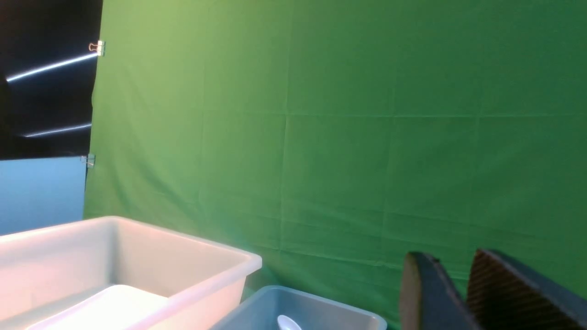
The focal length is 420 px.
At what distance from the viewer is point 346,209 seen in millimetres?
703

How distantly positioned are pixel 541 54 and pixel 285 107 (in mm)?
397

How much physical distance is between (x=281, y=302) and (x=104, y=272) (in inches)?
15.20

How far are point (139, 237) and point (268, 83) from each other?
1.378 feet

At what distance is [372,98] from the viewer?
26.36 inches

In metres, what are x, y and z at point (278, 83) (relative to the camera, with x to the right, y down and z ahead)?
(-0.042, -0.159, 0.739)

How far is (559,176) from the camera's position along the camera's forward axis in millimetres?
568

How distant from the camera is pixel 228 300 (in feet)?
2.178

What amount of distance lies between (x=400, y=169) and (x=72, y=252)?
2.062ft

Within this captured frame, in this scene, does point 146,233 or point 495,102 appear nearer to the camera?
point 495,102

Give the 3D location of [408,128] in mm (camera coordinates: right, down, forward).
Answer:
(165, -69, 648)

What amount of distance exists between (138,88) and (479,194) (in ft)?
2.274

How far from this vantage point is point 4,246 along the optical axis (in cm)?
68.7

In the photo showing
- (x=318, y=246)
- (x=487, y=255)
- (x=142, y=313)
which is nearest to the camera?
(x=487, y=255)

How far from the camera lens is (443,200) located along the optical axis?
0.636 metres

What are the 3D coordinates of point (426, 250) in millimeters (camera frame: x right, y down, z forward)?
(195, 122, 652)

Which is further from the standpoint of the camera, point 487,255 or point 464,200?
point 464,200

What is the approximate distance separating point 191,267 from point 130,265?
0.162 meters

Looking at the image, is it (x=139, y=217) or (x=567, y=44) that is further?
(x=139, y=217)

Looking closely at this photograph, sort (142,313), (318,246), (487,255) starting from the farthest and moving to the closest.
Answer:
(318,246) > (142,313) > (487,255)

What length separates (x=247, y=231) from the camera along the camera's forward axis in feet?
2.597

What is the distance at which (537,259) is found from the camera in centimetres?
58.9

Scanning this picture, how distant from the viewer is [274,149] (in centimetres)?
75.4
